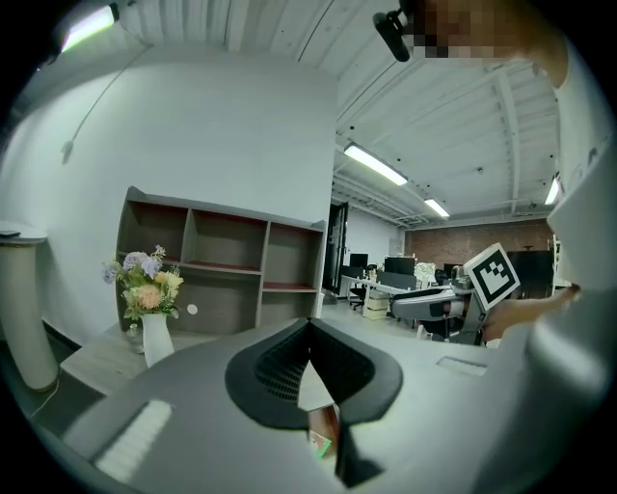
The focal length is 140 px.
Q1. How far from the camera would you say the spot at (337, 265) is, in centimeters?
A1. 339.7 centimeters

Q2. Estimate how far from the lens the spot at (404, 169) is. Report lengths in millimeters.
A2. 2162 millimeters

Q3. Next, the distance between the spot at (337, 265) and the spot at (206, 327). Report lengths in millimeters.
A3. 3088 millimeters

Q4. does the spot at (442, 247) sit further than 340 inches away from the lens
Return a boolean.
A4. false

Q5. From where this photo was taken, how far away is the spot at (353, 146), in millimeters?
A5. 1416 millimeters

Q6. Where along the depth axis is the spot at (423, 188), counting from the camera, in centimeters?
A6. 255.1 centimeters

